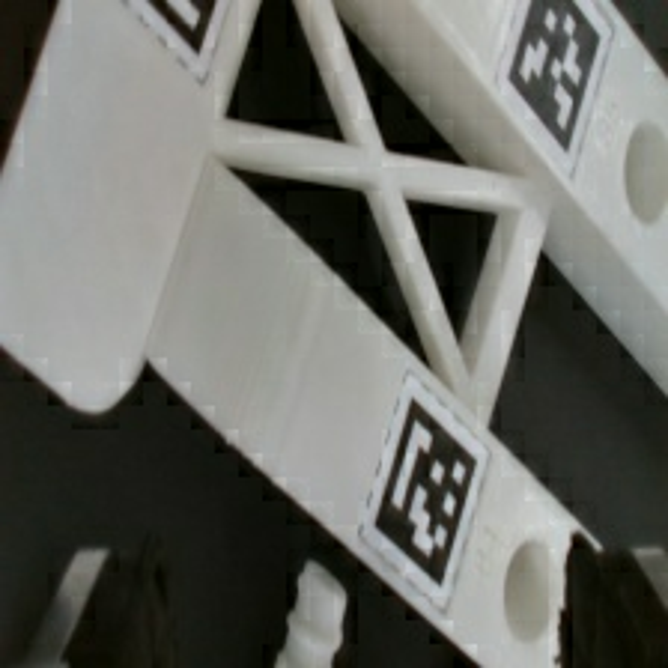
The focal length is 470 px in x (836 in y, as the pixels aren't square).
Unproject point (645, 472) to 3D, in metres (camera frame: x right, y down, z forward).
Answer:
(0.107, 0.028, 0.165)

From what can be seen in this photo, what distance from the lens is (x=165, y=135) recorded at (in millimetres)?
107

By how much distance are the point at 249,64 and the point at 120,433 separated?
0.217ft

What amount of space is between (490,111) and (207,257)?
73 mm

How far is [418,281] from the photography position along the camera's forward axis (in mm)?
121

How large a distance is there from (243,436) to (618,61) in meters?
0.109

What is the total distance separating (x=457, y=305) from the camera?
0.478 ft

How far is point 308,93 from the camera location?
134 mm

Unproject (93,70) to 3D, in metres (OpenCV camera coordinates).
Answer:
(-0.054, -0.032, 0.104)

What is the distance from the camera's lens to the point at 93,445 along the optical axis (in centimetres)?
12.5

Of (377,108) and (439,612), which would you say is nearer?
(439,612)

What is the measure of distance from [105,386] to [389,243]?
0.231ft

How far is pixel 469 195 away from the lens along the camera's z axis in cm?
12.5

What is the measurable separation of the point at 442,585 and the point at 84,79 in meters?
0.105

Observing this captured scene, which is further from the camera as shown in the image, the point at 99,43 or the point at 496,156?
the point at 496,156

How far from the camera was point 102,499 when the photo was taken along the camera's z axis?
12.6 centimetres

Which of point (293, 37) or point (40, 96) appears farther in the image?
point (293, 37)

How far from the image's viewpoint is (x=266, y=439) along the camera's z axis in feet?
0.350

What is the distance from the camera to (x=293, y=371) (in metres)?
0.108

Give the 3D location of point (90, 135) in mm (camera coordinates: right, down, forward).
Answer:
(-54, -24, 104)

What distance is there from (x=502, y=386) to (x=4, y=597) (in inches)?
5.73
